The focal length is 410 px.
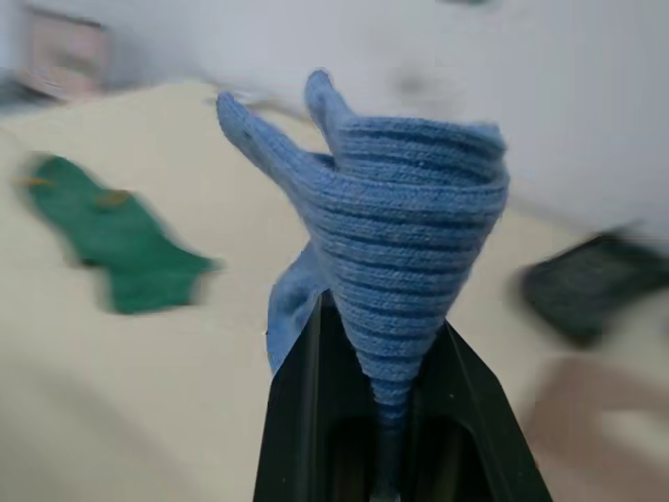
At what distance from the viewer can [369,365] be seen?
0.204 ft

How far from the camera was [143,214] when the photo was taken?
44.8 cm

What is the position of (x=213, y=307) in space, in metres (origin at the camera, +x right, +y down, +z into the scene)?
(-0.107, 0.053, 0.361)

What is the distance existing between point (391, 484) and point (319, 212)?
0.148 feet

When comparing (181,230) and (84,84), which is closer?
(181,230)

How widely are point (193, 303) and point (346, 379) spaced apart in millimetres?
329

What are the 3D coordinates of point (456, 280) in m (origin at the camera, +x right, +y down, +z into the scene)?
(0.018, 0.005, 0.060)

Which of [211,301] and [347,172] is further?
[211,301]

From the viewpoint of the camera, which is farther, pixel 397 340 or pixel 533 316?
pixel 533 316

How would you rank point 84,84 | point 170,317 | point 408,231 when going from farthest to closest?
point 84,84, point 170,317, point 408,231

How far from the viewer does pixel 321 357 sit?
65 millimetres

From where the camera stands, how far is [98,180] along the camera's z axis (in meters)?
0.513

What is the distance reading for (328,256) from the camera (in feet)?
0.204

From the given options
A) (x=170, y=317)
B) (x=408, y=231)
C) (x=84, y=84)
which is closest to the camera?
(x=408, y=231)

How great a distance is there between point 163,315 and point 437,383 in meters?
0.336

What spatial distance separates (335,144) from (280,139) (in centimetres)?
1.3

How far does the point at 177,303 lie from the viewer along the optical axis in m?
0.362

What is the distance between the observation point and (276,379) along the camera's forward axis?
2.54 inches

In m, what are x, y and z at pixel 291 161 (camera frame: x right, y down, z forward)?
(-0.007, -0.014, 0.066)

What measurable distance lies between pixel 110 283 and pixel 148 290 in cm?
3.8

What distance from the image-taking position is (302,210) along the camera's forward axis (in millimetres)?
65

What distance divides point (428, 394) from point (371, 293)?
0.017m

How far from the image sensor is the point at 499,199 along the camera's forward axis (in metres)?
0.059
